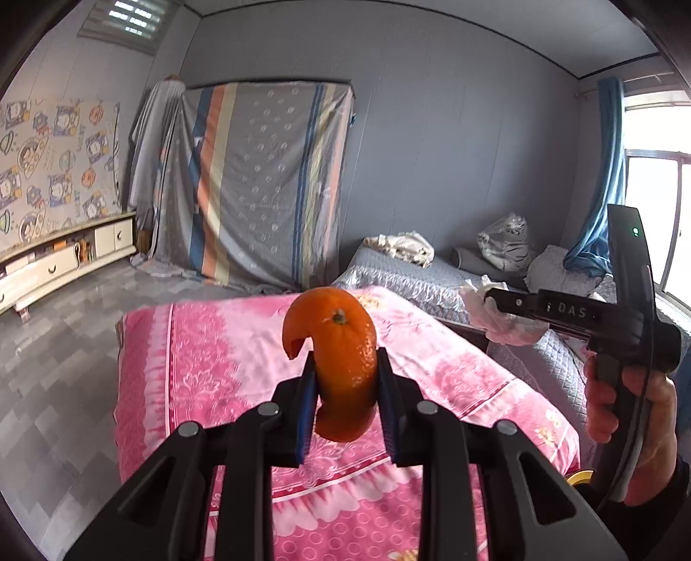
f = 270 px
- What is the distance between the camera and the spot at pixel 140,278? Use a full sentence.
- The depth at the spot at pixel 140,278 is 171 cm.
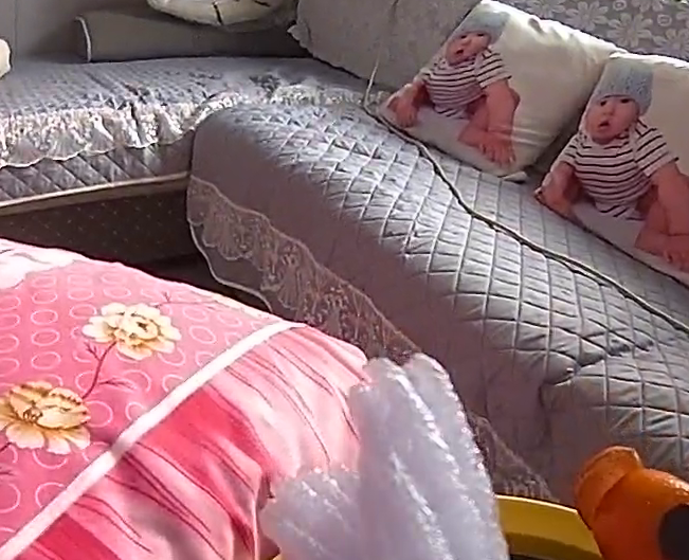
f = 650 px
- What is the distance between the camera and the spot at pixel 526,383? Use a full sentence.
- The depth at the spot at pixel 526,383 is 63 cm.
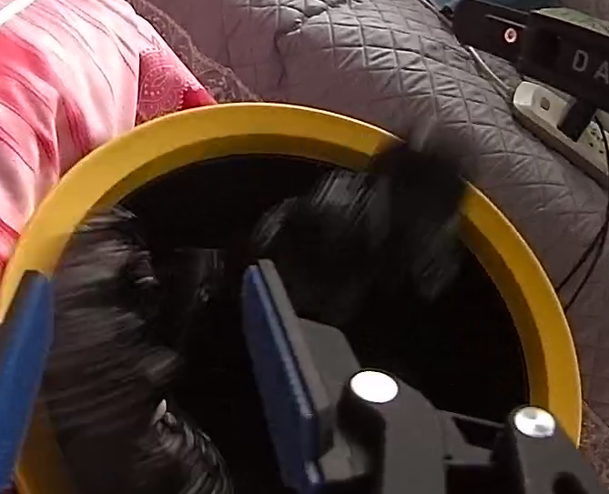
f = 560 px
- What is the distance between the camera and the spot at pixel 380,143? Use a full sentence.
- The depth at the spot at pixel 380,143 is 32 cm.
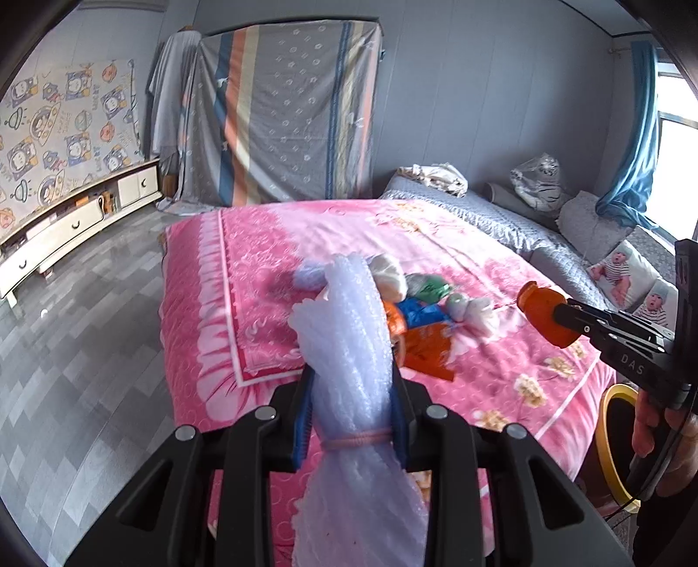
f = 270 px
- What is the distance between the camera and the spot at pixel 542,484? Use a full sentence.
- The depth at the spot at pixel 542,484 is 4 cm.
